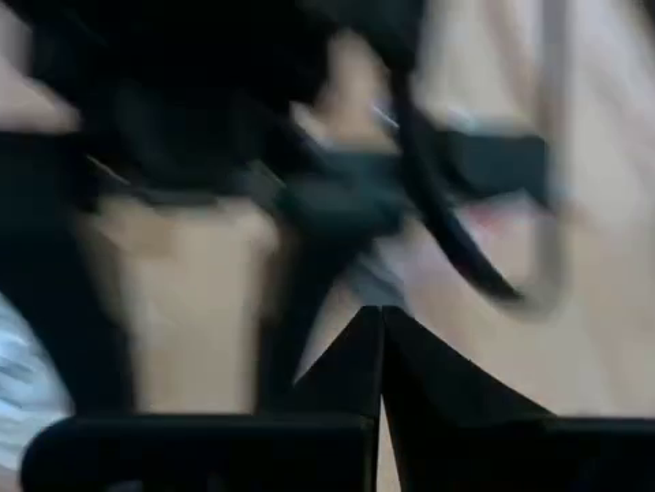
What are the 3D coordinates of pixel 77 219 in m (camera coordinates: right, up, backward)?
(-0.046, 0.005, -0.083)

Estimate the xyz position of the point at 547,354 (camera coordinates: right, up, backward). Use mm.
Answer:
(142, -70, -280)

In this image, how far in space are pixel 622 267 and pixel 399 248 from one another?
0.184 meters

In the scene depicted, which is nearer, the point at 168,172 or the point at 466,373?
the point at 466,373

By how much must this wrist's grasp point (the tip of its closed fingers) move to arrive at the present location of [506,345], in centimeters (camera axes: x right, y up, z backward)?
(10.0, -4.3, -16.7)

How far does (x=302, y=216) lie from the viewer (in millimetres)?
94

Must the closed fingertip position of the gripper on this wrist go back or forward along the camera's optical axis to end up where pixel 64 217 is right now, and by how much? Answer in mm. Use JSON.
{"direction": "back", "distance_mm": 27}

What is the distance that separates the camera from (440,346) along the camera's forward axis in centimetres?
8.0

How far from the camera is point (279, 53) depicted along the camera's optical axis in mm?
93

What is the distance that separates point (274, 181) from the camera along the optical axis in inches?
4.27

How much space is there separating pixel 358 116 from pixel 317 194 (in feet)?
0.786

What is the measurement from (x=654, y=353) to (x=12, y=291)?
36.7cm

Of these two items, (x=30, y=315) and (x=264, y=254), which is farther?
(x=264, y=254)

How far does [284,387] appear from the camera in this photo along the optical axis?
0.104 metres

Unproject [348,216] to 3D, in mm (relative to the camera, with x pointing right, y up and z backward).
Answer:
(5, 6, -98)

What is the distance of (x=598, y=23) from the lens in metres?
0.475

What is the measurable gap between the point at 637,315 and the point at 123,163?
35.1 centimetres

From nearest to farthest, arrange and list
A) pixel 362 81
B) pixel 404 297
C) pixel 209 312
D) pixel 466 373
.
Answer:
pixel 466 373
pixel 209 312
pixel 404 297
pixel 362 81

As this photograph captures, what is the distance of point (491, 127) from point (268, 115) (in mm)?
306

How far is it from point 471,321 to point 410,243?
0.062 m

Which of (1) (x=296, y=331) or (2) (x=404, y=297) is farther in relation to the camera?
(2) (x=404, y=297)

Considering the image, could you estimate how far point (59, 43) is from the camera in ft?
0.273

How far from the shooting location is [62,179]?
0.085m

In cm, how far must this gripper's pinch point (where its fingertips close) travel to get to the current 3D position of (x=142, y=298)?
16.6

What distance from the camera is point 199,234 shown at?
10.08 inches

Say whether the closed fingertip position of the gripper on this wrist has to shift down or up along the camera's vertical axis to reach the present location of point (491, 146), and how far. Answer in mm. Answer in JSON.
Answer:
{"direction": "up", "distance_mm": 44}

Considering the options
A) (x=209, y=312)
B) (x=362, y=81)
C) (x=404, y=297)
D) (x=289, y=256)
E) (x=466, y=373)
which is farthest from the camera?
(x=362, y=81)
